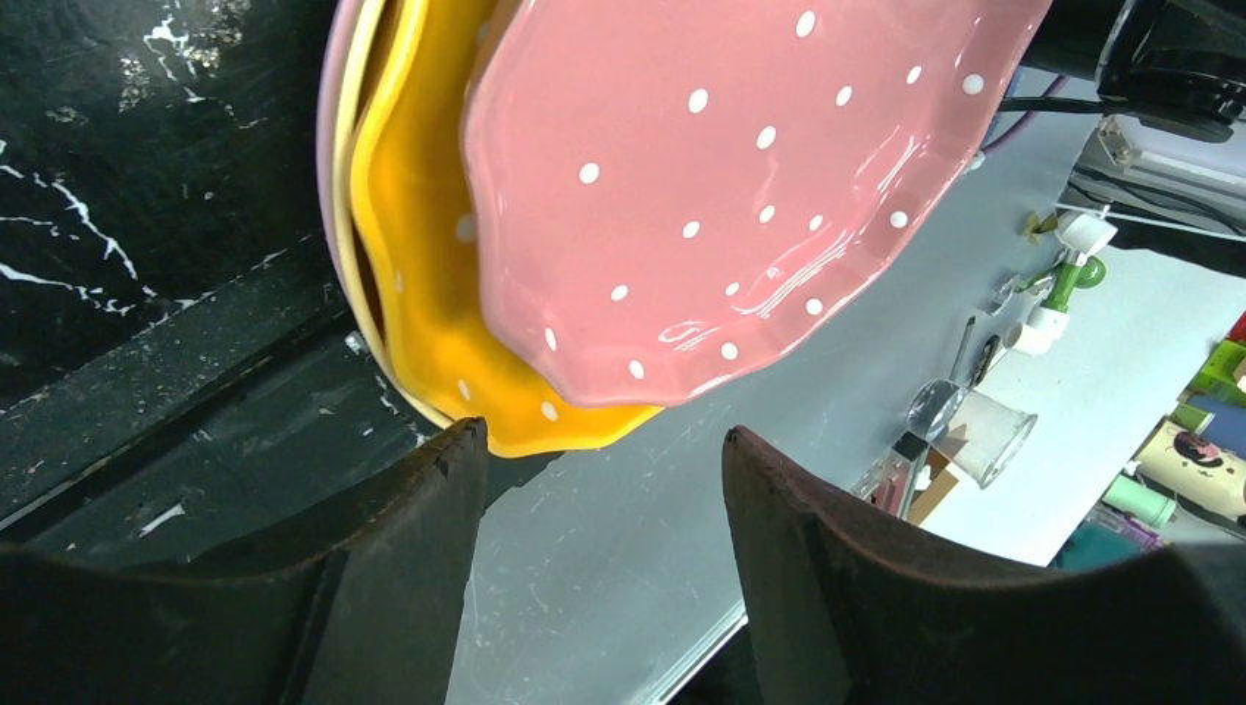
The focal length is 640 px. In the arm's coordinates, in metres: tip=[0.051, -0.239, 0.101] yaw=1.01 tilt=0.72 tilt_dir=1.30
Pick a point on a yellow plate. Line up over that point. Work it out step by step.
Yellow plate: at (456, 367)
Where the gripper would land: (522, 363)
Offset right in the image ≈ -0.015 m
Offset up in the image ≈ 0.002 m
Image right, in the arm's axes = (cos(yaw), sin(yaw)) = (cos(1.01), sin(1.01)) = (0.532, 0.847)
Image up, in the arm's axes = (-sin(yaw), cos(yaw)) = (-0.847, 0.532)
Move = offset right · image right + offset up · image up = -0.015 · (0.532, 0.847) + 0.002 · (-0.847, 0.532) = (-0.010, -0.012) m
Goal = tip + move = (0.051, -0.239) + (-0.010, -0.012) = (0.041, -0.251) m
Length of the move = √((-0.010)² + (-0.012)²) = 0.016 m
Lined up before moving (within 0.02 m)? 0.016 < 0.02, so yes
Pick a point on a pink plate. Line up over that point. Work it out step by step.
Pink plate: at (720, 147)
Where the gripper would land: (522, 363)
Offset right in the image ≈ 0.080 m
Offset up in the image ≈ 0.037 m
Image right, in the arm's axes = (cos(yaw), sin(yaw)) = (cos(1.01), sin(1.01)) = (0.532, 0.847)
Image up, in the arm's axes = (-sin(yaw), cos(yaw)) = (-0.847, 0.532)
Move = offset right · image right + offset up · image up = 0.080 · (0.532, 0.847) + 0.037 · (-0.847, 0.532) = (0.011, 0.087) m
Goal = tip + move = (0.051, -0.239) + (0.011, 0.087) = (0.062, -0.152) m
Length of the move = √(0.011² + 0.087²) = 0.088 m
Lined up before moving (within 0.02 m)? 0.088 ≥ 0.02, so no
